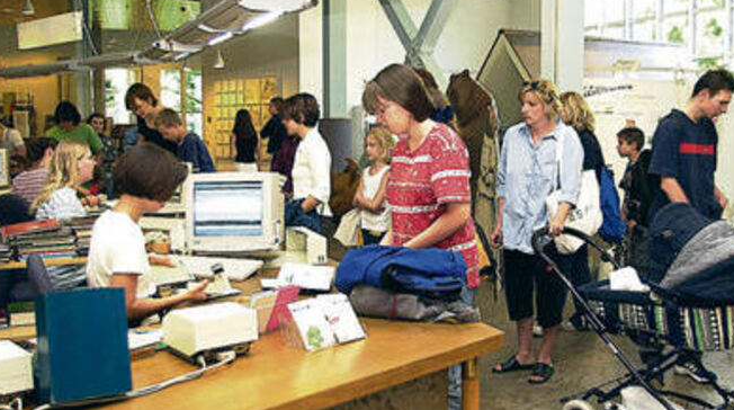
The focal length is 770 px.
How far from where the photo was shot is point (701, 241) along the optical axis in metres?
2.96

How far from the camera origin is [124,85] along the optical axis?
430 inches

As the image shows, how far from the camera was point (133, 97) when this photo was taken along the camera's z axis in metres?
6.14

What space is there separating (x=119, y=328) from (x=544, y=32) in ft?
17.4

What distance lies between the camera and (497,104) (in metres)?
7.08

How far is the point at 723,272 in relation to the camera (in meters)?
2.81

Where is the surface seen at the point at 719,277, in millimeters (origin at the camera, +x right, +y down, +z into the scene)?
(1299, 267, 2813)

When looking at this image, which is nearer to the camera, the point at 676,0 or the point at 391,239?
the point at 391,239

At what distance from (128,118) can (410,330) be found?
30.7ft

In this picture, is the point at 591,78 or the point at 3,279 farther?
the point at 591,78

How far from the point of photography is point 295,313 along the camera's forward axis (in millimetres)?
2095

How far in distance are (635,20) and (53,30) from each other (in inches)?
382

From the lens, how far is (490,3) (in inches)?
290

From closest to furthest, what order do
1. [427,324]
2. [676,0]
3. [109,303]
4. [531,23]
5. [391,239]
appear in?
[109,303] < [427,324] < [391,239] < [531,23] < [676,0]

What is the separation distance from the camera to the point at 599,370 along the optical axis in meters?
4.42

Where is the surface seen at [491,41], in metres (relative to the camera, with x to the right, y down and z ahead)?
(1.20, -1.58, 7.36)

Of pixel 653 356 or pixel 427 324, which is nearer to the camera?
pixel 427 324

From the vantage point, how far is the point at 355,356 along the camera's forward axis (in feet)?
6.65

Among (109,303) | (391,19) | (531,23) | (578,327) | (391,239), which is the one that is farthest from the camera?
(391,19)

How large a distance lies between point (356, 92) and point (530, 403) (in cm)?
599

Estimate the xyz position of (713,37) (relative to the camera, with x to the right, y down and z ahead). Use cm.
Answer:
(535, -258, 1180)

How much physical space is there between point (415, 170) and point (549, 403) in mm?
1692

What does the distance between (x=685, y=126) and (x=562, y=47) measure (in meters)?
2.22
